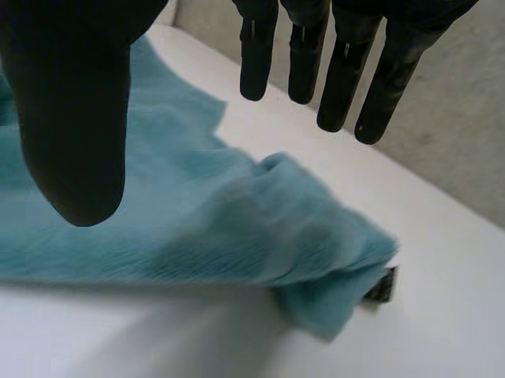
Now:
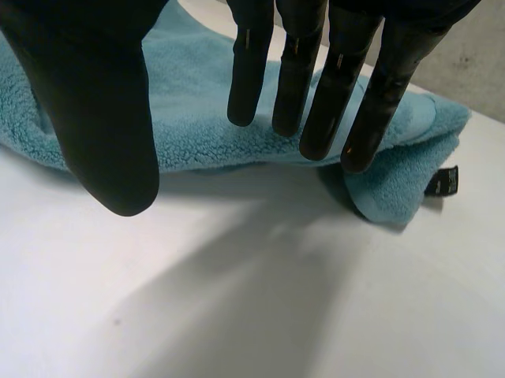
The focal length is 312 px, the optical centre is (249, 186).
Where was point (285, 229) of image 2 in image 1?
[214, 338]
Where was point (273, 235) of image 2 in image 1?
[200, 345]
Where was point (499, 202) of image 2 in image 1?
[435, 301]
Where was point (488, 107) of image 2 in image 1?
[443, 182]
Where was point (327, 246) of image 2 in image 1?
[254, 360]
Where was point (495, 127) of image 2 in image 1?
[447, 204]
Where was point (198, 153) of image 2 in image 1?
[128, 264]
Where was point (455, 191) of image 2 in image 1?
[391, 297]
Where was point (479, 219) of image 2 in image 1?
[413, 322]
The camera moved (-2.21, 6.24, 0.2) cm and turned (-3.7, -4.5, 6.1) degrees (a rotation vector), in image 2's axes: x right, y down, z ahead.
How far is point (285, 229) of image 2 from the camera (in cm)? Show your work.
Match in image 1: (214, 338)
Lens distortion: small
With the camera's turn undone = (214, 338) rotated by (3.7, 4.5, -6.1) degrees = (254, 315)
Shift in y = 315 − 229 = 86 px
Pixels from centre = 315 − 186 = 129 px
Depth = (focal length × move down − pixels from centre × move ahead) ÷ shift = (312 × 6.24 − 129 × 0.2) ÷ 86 = (1946.88 − 25.8) ÷ 86 = 1921.08 ÷ 86 = 22.3 cm
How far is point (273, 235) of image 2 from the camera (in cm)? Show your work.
Match in image 1: (200, 345)
Lens distortion: small
With the camera's turn undone = (200, 345) rotated by (3.7, 4.5, -6.1) degrees = (241, 322)
Shift in y = 322 − 235 = 87 px
Pixels from centre = 322 − 186 = 136 px
Depth = (focal length × move down − pixels from centre × move ahead) ÷ shift = (312 × 6.24 − 136 × 0.2) ÷ 87 = (1946.88 − 27.2) ÷ 87 = 1919.68 ÷ 87 = 22.1 cm
